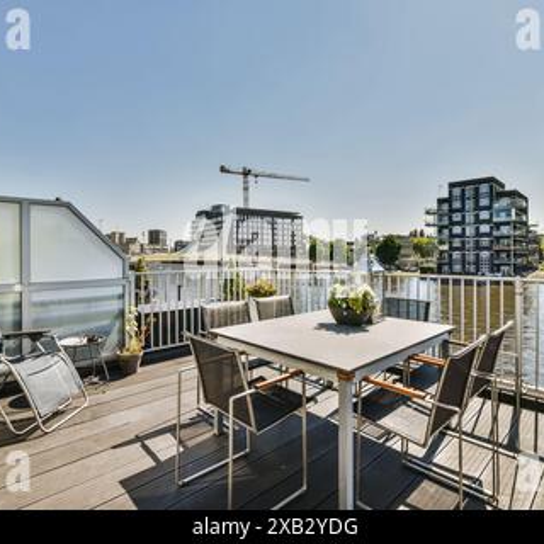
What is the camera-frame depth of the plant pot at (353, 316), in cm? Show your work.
Edge pixels: (330, 314), (373, 320)
Actual span across the line of sight: about 32.1 cm
Span in pixels = sqrt((373 - 330)^2 + (320 - 314)^2) = 43 px
Focal length: about 370 px
Depth = focal length * actual span / span in pixels = 370 * 32.1 / 43 = 276.2 cm
